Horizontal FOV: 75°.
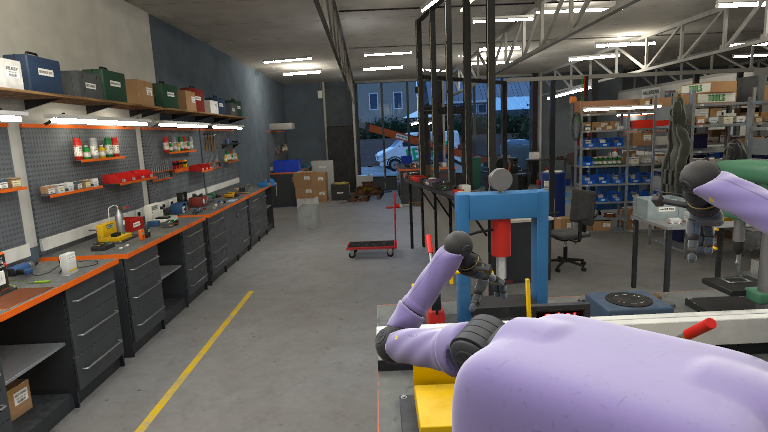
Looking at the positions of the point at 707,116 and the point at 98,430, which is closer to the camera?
the point at 98,430

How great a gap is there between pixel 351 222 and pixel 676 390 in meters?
9.826

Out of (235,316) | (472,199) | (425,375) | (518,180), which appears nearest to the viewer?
(425,375)

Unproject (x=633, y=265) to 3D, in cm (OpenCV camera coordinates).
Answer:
(270.5, 53.7, 547.7)

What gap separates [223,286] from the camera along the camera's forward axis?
6.250m

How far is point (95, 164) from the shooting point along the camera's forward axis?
16.333 feet

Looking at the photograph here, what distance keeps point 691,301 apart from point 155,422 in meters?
3.205

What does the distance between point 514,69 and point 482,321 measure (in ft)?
47.090

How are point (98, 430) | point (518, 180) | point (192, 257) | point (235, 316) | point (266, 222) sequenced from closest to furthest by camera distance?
point (98, 430) < point (235, 316) < point (192, 257) < point (266, 222) < point (518, 180)

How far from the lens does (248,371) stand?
393.3cm

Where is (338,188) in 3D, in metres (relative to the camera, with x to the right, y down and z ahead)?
(-1.262, -0.763, 14.011)

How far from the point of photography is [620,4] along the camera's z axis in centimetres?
436.3

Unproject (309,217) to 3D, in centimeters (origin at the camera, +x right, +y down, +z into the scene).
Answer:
(-146.3, 2.9, 992.0)

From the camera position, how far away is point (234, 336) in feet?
15.242

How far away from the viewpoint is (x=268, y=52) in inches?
379.58

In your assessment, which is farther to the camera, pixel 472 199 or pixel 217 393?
pixel 217 393

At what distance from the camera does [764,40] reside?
6.534 metres

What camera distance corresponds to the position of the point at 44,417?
3182 mm

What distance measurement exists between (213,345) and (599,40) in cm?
913.2

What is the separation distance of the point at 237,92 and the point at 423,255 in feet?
18.207

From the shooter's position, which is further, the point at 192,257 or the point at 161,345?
the point at 192,257

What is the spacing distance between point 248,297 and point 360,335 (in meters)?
1.821

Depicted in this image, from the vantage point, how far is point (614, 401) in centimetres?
64.1
